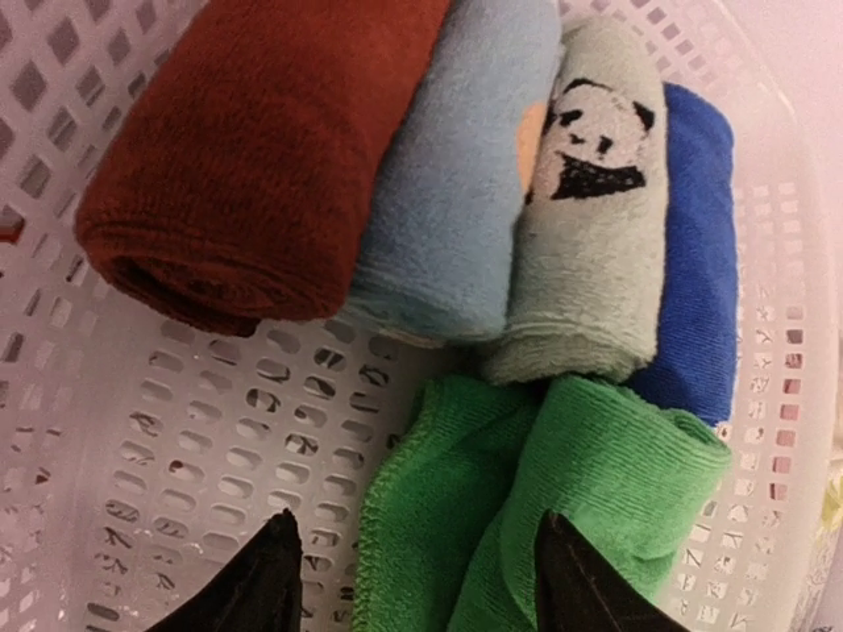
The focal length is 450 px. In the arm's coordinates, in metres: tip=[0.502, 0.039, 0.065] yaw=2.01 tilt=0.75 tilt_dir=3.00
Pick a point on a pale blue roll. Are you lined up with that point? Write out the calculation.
Pale blue roll: at (435, 263)
Spot straight below the gripper: (357, 495)
Error right in the picture ≈ 0.003 m
Error up in the picture ≈ 0.063 m
Picture right, in the arm's axes = (cos(yaw), sin(yaw)) = (cos(2.01), sin(2.01)) = (-0.425, 0.905)
Picture up, in the arm's axes = (-sin(yaw), cos(yaw)) = (-0.905, -0.425)
Move = error right × picture right + error up × picture up = 0.003 × (-0.425, 0.905) + 0.063 × (-0.905, -0.425) = (-0.058, -0.024) m
Goal = tip + move = (0.502, 0.039) + (-0.058, -0.024) = (0.444, 0.015) m
Length of the move = √((-0.058)² + (-0.024)²) = 0.063 m
Lined up (within 0.02 m)? 0.063 ≥ 0.02, so no
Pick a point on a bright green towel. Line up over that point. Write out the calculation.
Bright green towel: at (630, 468)
Spot straight below the gripper: (357, 495)
Error right in the picture ≈ 0.050 m
Error up in the picture ≈ 0.012 m
Picture right, in the arm's axes = (cos(yaw), sin(yaw)) = (cos(2.01), sin(2.01)) = (-0.425, 0.905)
Picture up, in the arm's axes = (-sin(yaw), cos(yaw)) = (-0.905, -0.425)
Move = error right × picture right + error up × picture up = 0.050 × (-0.425, 0.905) + 0.012 × (-0.905, -0.425) = (-0.032, 0.040) m
Goal = tip + move = (0.502, 0.039) + (-0.032, 0.040) = (0.470, 0.079) m
Length of the move = √((-0.032)² + 0.040²) = 0.051 m
Already lined up (within 0.02 m)? 0.051 ≥ 0.02, so no
